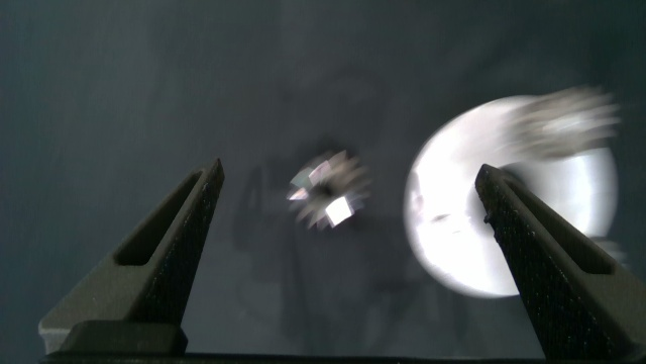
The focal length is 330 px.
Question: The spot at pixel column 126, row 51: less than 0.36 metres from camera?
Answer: yes

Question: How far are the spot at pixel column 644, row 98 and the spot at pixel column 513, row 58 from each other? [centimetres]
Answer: about 10.2 centimetres

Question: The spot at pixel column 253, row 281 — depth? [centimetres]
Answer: about 23.0 centimetres

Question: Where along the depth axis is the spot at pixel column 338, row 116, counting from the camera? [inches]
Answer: about 8.7 inches

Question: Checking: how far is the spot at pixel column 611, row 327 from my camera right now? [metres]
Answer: about 0.066 metres

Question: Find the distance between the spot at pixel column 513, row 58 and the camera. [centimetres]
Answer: about 22.4 centimetres

